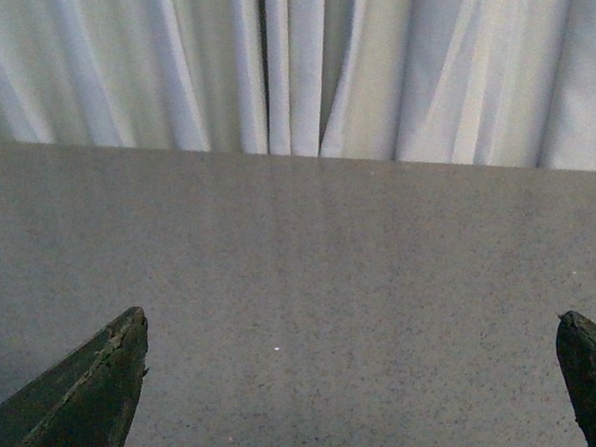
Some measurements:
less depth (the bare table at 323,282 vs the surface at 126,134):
the bare table at 323,282
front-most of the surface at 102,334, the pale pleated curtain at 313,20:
the surface at 102,334
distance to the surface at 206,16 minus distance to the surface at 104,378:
53.8 centimeters
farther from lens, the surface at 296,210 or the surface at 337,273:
the surface at 296,210
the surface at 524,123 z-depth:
60.8 centimeters
